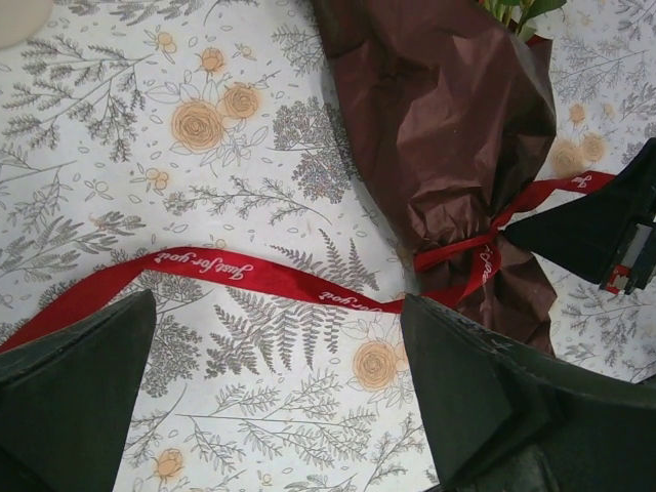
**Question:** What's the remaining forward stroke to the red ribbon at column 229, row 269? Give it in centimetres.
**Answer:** 11.9 cm

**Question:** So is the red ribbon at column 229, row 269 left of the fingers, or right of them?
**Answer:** left

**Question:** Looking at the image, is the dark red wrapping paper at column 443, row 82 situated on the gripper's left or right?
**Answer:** right

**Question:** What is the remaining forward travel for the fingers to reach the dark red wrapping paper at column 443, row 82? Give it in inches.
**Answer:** 8.4 in

